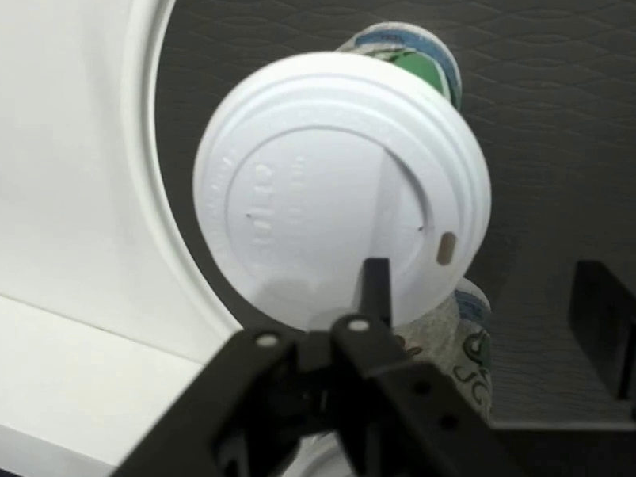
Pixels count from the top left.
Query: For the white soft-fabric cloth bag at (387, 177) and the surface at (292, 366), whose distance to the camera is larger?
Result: I can't tell, because I don't see any white soft-fabric cloth bag.
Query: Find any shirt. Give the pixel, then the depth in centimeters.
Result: No shirt in view, so I can't say.
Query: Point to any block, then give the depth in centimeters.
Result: I can't tell, because I don't see any block.
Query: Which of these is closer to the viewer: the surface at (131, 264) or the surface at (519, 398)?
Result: The surface at (519, 398)
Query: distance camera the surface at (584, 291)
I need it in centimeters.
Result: Around 15.4 cm
